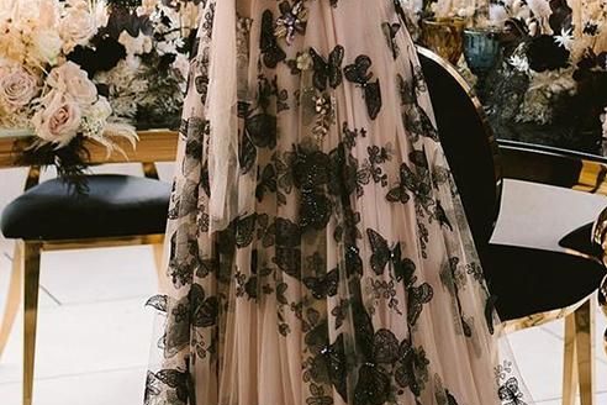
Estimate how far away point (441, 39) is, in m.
3.871
